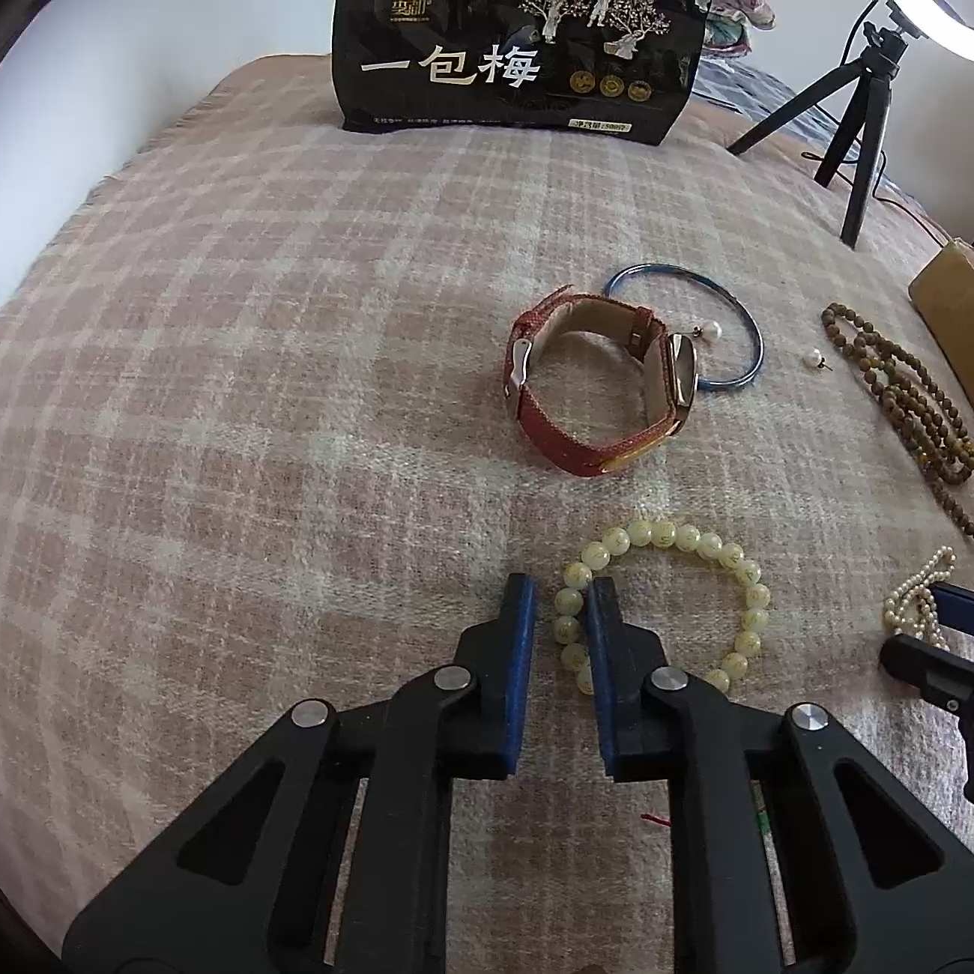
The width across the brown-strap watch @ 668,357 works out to 2.1 inches.
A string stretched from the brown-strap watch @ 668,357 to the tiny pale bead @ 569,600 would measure 3.0 inches.
